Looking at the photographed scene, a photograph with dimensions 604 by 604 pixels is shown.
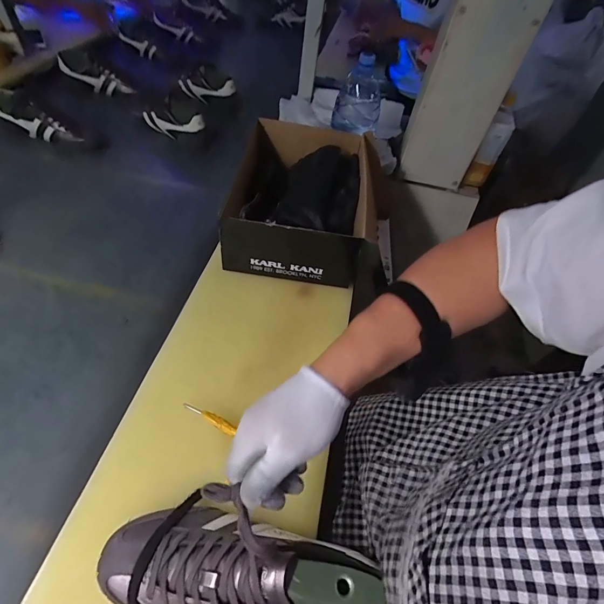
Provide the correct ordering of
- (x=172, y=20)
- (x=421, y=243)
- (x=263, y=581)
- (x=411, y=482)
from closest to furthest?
(x=263, y=581) → (x=411, y=482) → (x=421, y=243) → (x=172, y=20)

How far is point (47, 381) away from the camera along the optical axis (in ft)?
1.759

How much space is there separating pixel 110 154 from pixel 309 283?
2.128 ft

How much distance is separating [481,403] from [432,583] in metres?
0.221

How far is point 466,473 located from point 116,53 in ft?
6.165

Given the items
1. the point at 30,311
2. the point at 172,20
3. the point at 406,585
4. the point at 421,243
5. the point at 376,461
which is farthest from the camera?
the point at 172,20

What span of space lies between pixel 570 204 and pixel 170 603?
1.553 ft

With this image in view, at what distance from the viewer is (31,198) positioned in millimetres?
807

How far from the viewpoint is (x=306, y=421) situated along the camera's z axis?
288 millimetres

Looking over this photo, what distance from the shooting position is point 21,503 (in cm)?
43.1

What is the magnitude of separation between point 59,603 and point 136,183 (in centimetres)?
76.1

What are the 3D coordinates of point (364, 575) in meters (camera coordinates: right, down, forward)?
(0.054, 0.233, 0.305)

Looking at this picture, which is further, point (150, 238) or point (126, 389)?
point (150, 238)

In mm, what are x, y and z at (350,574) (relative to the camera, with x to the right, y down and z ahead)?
(41, 231, 303)

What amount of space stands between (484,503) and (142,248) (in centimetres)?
73.7

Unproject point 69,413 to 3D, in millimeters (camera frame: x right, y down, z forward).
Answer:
(-332, 159, 510)

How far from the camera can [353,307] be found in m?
0.658

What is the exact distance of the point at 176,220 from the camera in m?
0.804

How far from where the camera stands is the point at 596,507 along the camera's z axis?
182 millimetres

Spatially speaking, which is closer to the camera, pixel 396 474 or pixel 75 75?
pixel 396 474

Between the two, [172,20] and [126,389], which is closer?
[126,389]

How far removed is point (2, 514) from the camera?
1.389 feet

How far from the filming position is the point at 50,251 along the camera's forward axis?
28.43 inches
